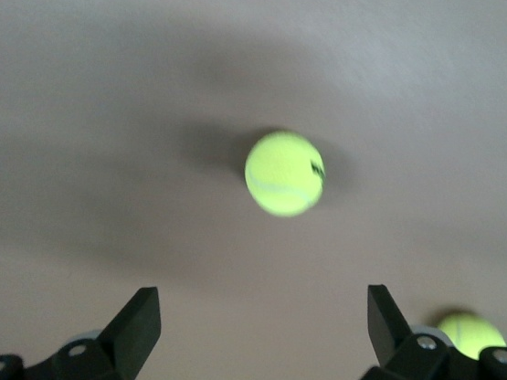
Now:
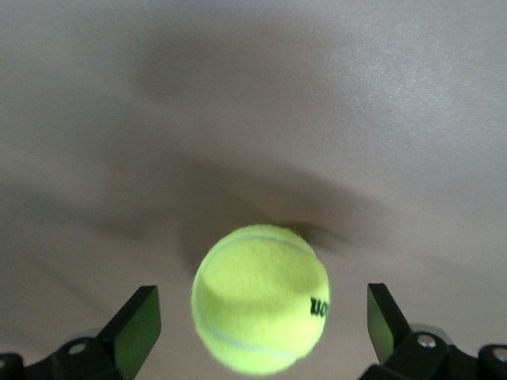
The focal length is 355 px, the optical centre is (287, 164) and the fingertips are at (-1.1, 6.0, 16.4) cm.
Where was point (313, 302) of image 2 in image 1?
[314, 163]
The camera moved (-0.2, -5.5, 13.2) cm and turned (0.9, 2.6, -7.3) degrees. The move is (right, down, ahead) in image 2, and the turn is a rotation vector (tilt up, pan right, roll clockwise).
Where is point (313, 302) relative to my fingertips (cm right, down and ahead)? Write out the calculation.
In image 1: (314, 163)
Lens distortion: small
With the camera's turn undone = (314, 163) rotated by (-0.9, -2.6, 7.3) degrees = (297, 171)
Parallax in y = 171 - 302 = -131 px
Pixels from centre = 171 - 164 = 7 px
Depth = (focal length * move down - pixels from centre * move ahead) / parallax = (355 * (-5.5) - 7 * 13.2) / (-131) = (-1952.5 - 92.4) / (-131) = -2044.9 / (-131) = 15.6 cm
Right of the camera = (x - centre x) * depth / focal length = (313 - 287) * 15.6 / 355 = 1.1 cm
Down from the camera = (y - centre y) * depth / focal length = (302 - 164) * 15.6 / 355 = 6.1 cm
From the fingertips = (right, down, depth) - fingertips = (1.1, 6.1, 15.6) - (-1.1, 6.0, 16.4) = (2.2, 0.1, -0.8) cm
Is that point where the fingertips would close? maybe
